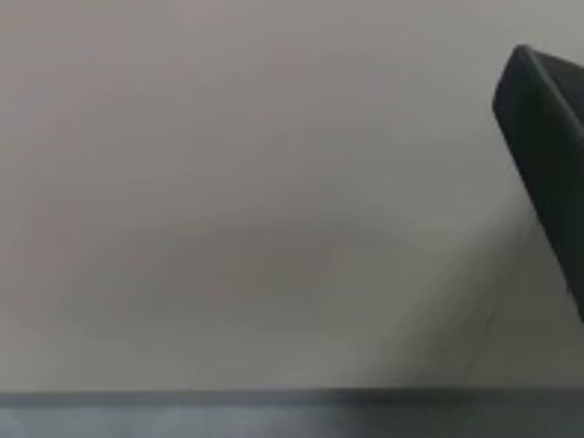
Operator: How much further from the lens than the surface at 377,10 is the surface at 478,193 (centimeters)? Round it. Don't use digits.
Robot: Fourteen centimetres
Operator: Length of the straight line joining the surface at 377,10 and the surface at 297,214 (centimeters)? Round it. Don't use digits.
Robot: Seventeen centimetres
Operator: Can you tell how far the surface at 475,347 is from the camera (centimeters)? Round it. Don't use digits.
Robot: Eighty-three centimetres
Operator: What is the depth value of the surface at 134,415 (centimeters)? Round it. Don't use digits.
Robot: Eighty-eight centimetres
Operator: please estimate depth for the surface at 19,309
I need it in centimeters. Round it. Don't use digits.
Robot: Sixty-nine centimetres
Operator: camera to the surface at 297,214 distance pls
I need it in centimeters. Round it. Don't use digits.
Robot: Sixty-six centimetres
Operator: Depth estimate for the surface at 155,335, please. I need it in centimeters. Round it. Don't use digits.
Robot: Seventy-five centimetres
